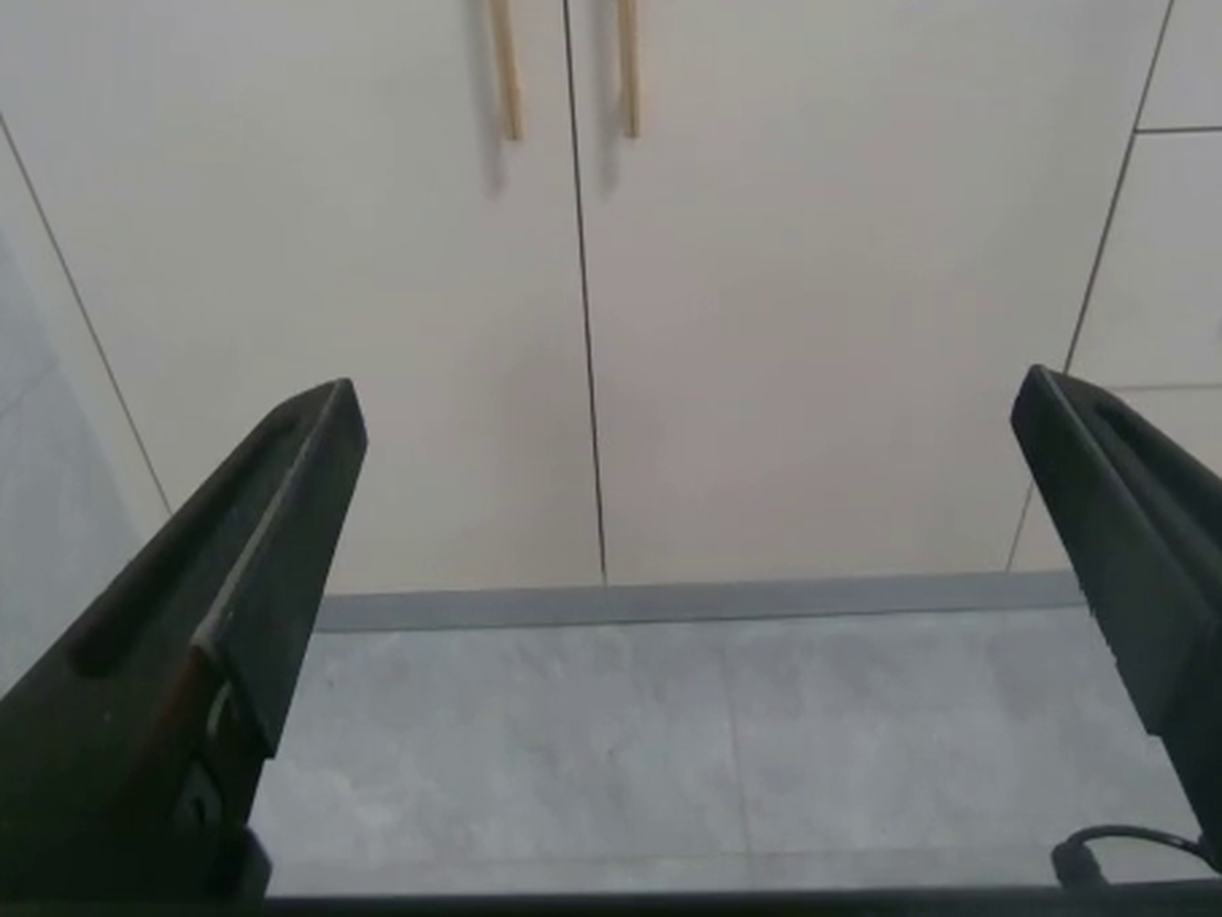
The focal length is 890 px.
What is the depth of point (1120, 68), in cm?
63.8
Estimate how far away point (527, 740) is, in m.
0.94
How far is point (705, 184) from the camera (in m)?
0.68
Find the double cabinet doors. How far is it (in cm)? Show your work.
Pixel: (308, 217)
Opposite edges: (68, 269), (1091, 269)
Apparent size = 1091 - 68 = 1023 px
Actual size ≈ 82.3 cm
Distance from the camera = focal length × actual size / apparent size = 890 × 82.3 / 1023 = 71.6 cm
